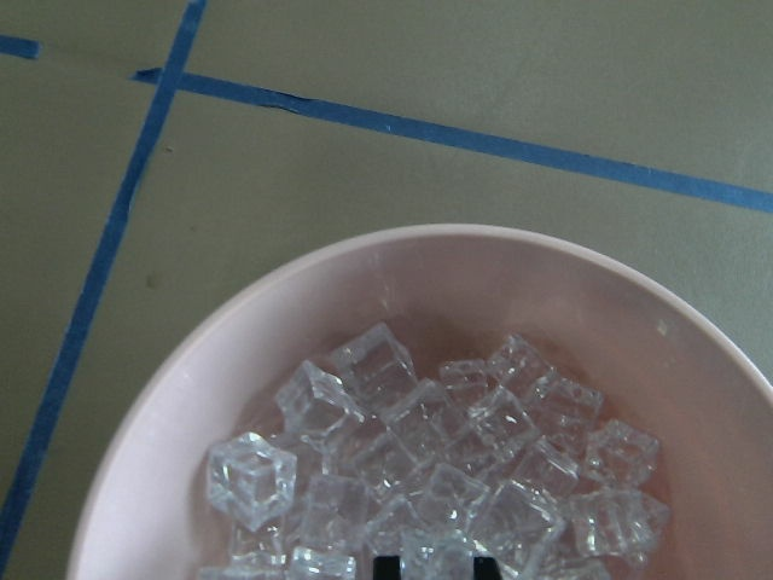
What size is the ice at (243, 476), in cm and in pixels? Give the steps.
Actual size ≈ 3.3 cm
Opposite edges: (209, 456), (290, 503)
Size in pixels = √((290 - 209)² + (503 - 456)²) = 94 px
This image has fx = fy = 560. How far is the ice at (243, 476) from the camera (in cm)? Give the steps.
Distance from the camera = focal length × actual size / size in pixels = 560 × 3.3 / 94 = 19.7 cm
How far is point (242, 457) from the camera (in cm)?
19.5
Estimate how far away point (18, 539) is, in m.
0.233
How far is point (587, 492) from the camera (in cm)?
20.0
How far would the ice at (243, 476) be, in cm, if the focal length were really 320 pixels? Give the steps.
Distance from the camera = focal length × actual size / size in pixels = 320 × 3.3 / 94 = 11.2 cm
